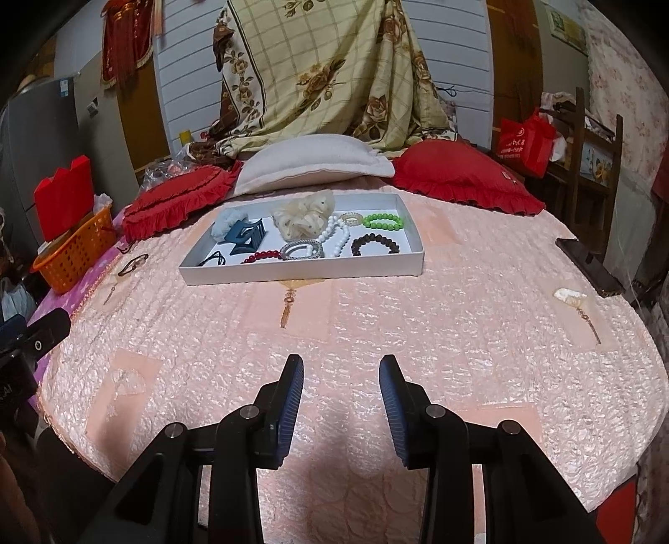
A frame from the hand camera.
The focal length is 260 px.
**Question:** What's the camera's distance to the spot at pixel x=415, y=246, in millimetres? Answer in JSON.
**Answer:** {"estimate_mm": 328}

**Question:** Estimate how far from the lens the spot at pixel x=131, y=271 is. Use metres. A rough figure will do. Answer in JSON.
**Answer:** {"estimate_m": 0.39}

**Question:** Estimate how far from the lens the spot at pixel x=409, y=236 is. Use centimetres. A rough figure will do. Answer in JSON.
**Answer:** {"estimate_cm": 36}

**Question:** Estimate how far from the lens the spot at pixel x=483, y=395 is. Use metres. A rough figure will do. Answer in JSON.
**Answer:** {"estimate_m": 0.18}

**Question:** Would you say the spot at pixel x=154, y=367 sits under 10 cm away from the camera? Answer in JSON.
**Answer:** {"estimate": false}

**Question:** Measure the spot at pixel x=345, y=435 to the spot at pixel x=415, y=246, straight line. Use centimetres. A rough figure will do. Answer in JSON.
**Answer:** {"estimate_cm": 25}

